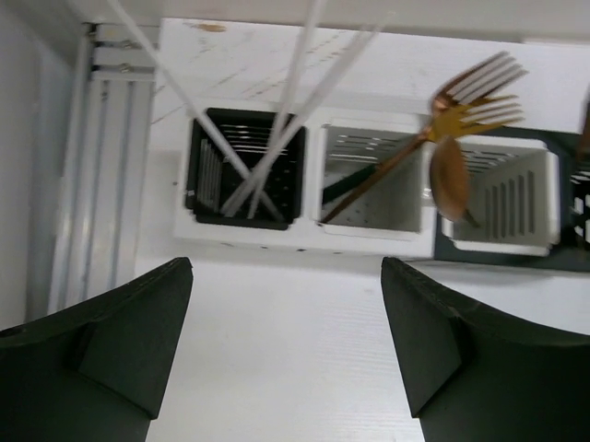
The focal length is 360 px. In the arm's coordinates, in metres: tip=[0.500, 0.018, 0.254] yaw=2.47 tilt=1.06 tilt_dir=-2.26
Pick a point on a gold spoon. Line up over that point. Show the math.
Gold spoon: at (449, 180)
Where the gripper would land: (283, 279)
Error right in the picture ~ 0.087 m
Error up in the picture ~ 0.047 m
Picture right, in the arm's axes = (cos(yaw), sin(yaw)) = (cos(2.47), sin(2.47)) = (-0.783, 0.622)
Picture up, in the arm's axes = (-sin(yaw), cos(yaw)) = (-0.622, -0.783)
Move = error right * picture right + error up * picture up = 0.087 * (-0.783, 0.622) + 0.047 * (-0.622, -0.783) = (-0.097, 0.017) m
New position = tip + move = (0.500, 0.018) + (-0.097, 0.017) = (0.403, 0.035) m
Distance to move = sqrt((-0.097)**2 + 0.017**2) = 0.098 m
Lined up already (within 0.02 m)? 0.098 >= 0.02, so no
